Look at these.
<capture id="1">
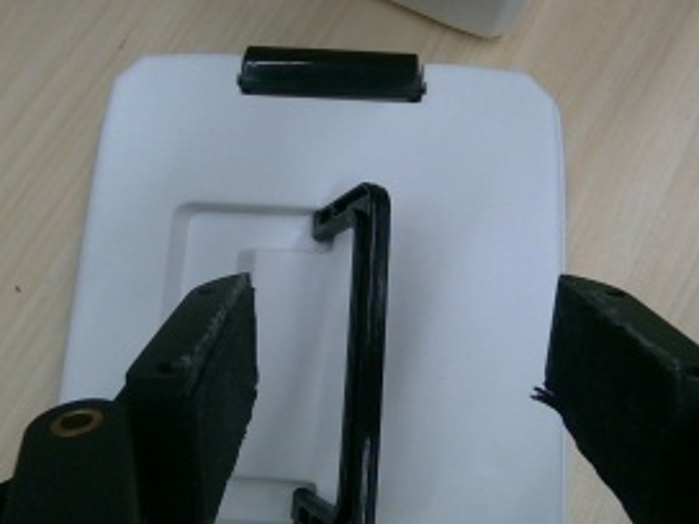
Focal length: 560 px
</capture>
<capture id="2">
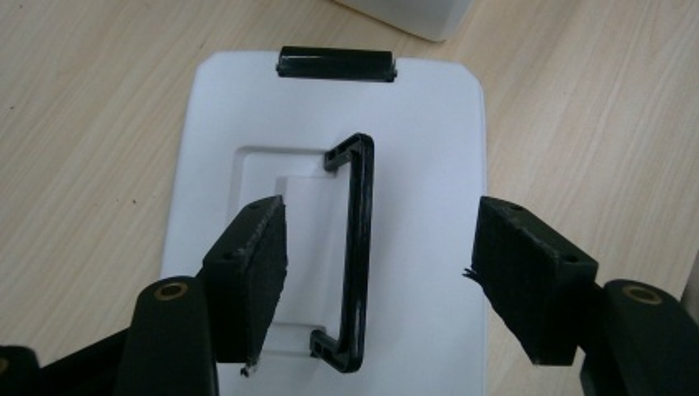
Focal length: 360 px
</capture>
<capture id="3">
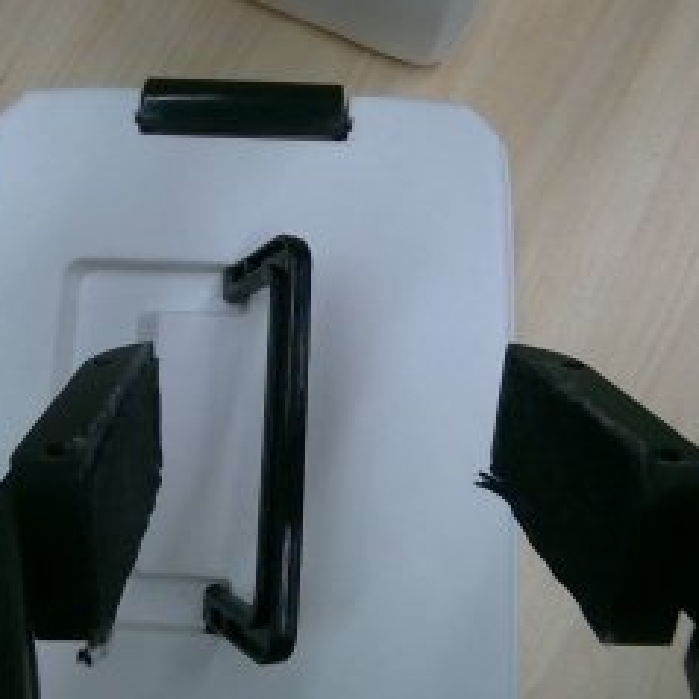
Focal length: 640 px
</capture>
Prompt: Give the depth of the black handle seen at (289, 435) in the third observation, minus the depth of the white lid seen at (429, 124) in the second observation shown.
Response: -5.5 centimeters.

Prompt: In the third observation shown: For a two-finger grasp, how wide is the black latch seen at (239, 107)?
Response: 1.9 centimeters.

